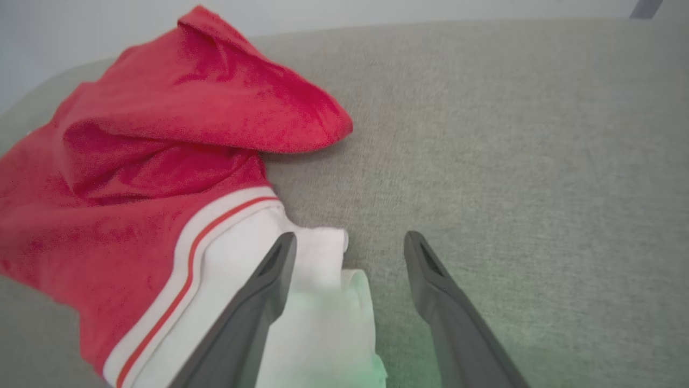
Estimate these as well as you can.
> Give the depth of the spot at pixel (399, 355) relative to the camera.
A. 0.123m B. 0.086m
A
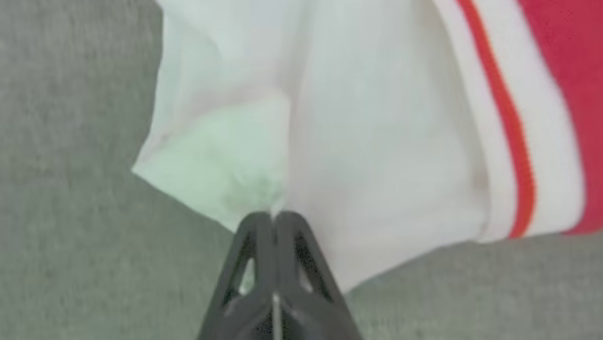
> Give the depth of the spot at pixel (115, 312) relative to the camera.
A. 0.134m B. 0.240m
A
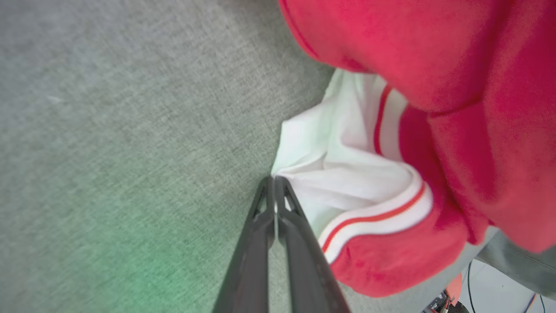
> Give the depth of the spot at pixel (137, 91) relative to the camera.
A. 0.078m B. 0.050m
A
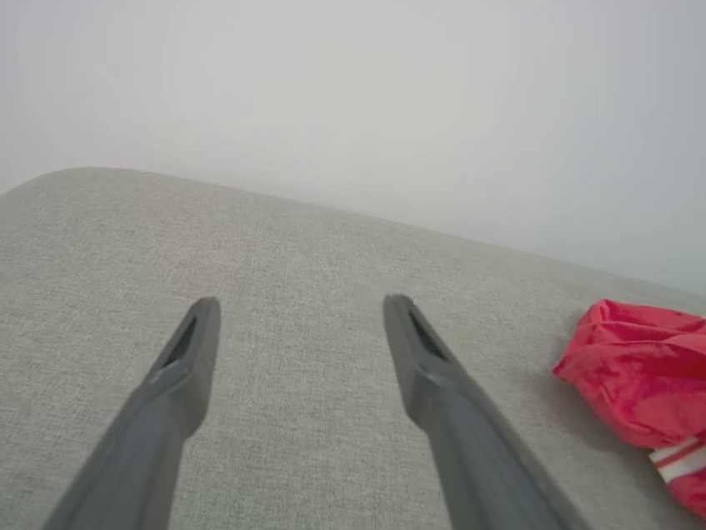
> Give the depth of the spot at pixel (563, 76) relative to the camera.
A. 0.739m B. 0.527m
B
